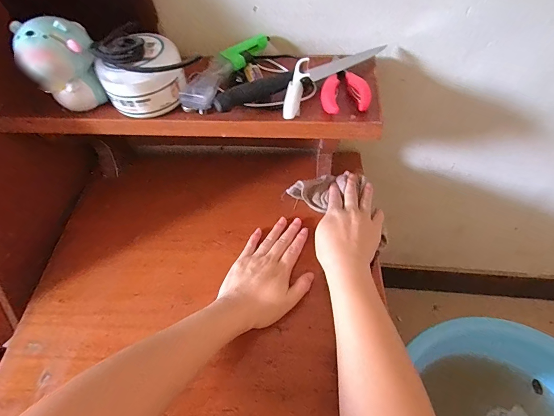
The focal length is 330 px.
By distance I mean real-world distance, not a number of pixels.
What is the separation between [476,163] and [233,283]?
1.558 ft

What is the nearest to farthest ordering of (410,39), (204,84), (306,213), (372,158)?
(204,84)
(410,39)
(306,213)
(372,158)

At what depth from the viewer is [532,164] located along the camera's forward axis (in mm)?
570

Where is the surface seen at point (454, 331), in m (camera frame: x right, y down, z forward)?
(0.277, 0.193, 0.516)

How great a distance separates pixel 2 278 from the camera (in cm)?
44.9

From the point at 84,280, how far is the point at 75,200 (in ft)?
0.472

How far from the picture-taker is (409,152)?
582 mm

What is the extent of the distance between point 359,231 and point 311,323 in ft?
0.430

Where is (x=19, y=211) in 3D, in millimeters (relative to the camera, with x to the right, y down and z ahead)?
(-352, 5, 453)

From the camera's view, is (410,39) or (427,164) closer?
(410,39)

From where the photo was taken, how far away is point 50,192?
49.2cm

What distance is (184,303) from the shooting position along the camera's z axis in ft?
1.447

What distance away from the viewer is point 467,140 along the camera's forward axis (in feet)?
1.801

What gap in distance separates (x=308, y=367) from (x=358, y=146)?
365 mm

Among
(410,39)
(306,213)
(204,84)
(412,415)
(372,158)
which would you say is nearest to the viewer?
(412,415)

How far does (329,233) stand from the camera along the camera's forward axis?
43.1cm

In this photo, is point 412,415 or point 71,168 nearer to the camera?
point 412,415

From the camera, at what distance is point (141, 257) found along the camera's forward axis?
47.6cm

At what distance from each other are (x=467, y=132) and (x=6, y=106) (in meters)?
0.661

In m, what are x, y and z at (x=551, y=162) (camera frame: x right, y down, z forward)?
(0.465, -0.077, 0.560)

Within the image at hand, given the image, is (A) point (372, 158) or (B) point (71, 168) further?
(A) point (372, 158)

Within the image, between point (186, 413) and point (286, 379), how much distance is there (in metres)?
0.114

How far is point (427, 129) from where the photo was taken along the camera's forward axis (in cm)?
54.1
